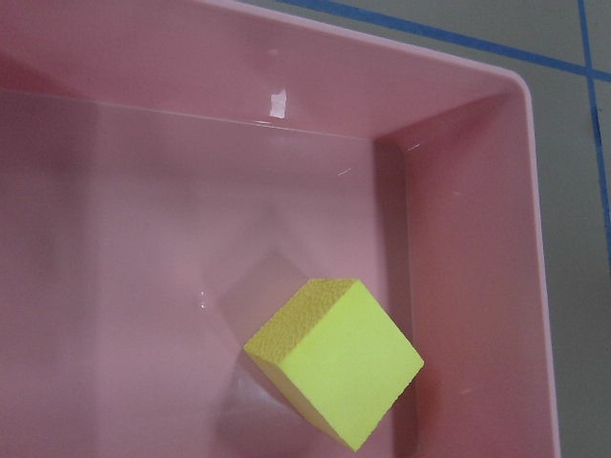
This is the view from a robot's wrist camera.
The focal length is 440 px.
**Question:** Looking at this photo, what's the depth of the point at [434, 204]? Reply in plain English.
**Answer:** Estimated at 29.9 cm.

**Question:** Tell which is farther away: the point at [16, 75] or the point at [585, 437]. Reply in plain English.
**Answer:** Looks like the point at [585, 437].

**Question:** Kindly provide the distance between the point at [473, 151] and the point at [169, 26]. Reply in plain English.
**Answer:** My estimate is 18.5 cm.

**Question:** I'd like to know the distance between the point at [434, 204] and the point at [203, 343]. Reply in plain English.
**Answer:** ~17.3 cm

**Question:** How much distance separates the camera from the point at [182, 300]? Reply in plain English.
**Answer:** Around 24.9 cm.

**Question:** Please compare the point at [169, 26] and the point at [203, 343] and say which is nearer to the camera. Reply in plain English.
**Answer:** The point at [169, 26], by the look of it.

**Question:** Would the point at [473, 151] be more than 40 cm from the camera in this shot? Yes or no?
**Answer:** No

